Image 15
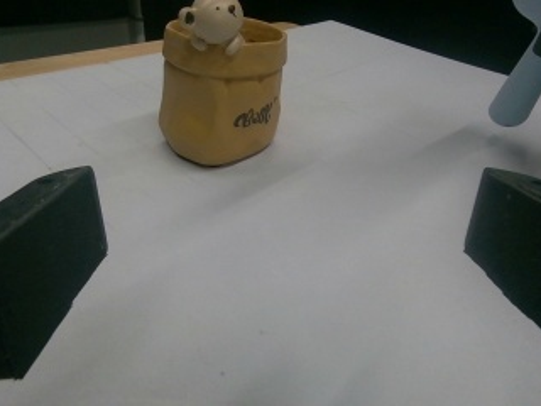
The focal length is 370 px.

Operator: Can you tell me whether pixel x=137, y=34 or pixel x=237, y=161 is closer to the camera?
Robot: pixel x=237, y=161
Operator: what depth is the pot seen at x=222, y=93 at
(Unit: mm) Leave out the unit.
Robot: 213
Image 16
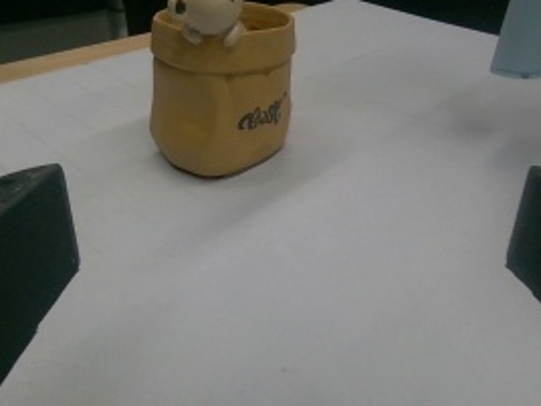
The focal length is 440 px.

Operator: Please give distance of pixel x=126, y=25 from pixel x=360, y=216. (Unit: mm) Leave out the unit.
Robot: 1724
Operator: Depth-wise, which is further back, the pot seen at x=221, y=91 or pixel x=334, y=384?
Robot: pot seen at x=221, y=91
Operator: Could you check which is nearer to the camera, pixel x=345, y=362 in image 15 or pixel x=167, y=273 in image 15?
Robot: pixel x=345, y=362 in image 15
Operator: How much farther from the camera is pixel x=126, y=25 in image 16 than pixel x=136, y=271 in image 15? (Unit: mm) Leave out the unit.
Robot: 1517
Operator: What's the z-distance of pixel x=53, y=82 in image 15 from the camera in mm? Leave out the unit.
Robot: 320
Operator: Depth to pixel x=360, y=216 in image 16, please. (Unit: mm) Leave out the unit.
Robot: 226
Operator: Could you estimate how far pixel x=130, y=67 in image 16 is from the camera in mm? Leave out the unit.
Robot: 378
